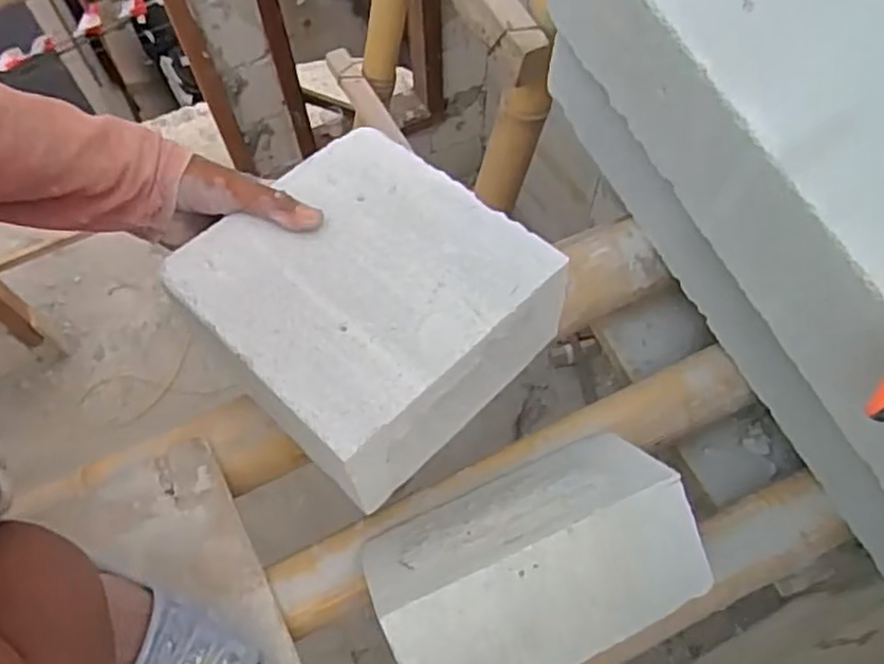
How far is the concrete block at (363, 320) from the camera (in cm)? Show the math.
Edge pixels: (273, 183), (487, 405)
Real span: about 21.7 cm
Span in the image = sqrt((487 - 273)^2 + (405 - 183)^2) = 308 px
Focal length: about 730 px
Distance = focal length * real span / span in the image = 730 * 21.7 / 308 = 51.4 cm
